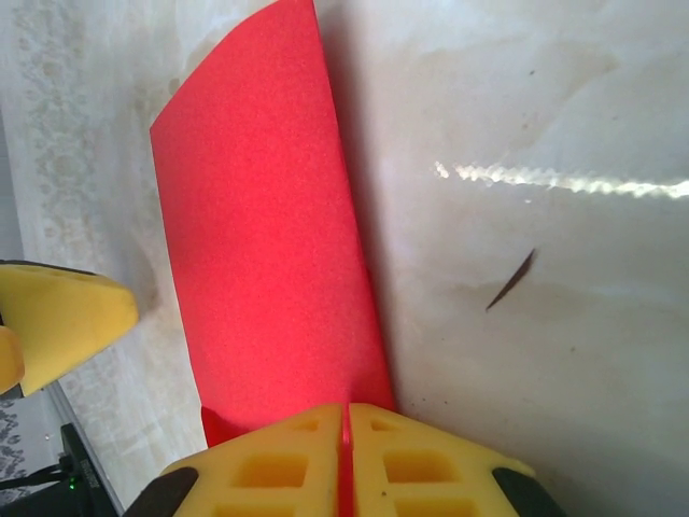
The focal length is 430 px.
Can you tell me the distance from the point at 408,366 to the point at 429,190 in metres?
0.035

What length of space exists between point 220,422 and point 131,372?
0.386 feet

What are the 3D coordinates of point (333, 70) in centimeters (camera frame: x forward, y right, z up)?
(8.8, -0.2, 4.0)

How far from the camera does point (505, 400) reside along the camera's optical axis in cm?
7.0

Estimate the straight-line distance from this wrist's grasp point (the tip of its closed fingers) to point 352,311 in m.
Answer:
0.025

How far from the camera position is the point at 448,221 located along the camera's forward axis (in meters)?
0.073

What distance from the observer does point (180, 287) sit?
149 millimetres

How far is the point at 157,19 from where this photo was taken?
14.5 centimetres

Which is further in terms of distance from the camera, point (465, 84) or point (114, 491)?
point (114, 491)

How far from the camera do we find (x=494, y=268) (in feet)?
0.224

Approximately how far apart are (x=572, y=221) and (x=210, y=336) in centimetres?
11.3

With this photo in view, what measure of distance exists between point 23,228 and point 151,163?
16.91 inches

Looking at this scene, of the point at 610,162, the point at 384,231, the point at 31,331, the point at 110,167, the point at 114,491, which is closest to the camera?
the point at 610,162

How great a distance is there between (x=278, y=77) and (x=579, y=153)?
6.4cm

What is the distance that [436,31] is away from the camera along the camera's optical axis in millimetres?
70

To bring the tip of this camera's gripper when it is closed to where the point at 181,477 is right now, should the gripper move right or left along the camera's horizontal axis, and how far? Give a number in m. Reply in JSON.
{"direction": "left", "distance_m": 0.024}

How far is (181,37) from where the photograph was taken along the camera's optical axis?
134mm

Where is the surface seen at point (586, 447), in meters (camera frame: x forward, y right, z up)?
(0.061, 0.035, -0.027)

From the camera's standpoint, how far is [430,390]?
8.1cm

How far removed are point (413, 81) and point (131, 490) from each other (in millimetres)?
316

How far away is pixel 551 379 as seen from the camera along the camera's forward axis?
0.064 meters

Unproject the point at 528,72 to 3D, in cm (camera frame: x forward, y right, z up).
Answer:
(6.0, 2.6, 2.7)

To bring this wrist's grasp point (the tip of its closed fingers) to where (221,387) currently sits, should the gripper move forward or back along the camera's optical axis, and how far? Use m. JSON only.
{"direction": "forward", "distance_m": 0.044}

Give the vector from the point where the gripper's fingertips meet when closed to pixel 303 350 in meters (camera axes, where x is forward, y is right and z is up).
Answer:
(0.009, -0.011, 0.014)

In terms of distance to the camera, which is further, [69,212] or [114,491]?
[114,491]

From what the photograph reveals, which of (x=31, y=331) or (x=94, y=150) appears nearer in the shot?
(x=31, y=331)

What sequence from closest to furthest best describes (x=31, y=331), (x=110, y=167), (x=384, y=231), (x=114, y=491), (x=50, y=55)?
(x=384, y=231) → (x=31, y=331) → (x=110, y=167) → (x=50, y=55) → (x=114, y=491)
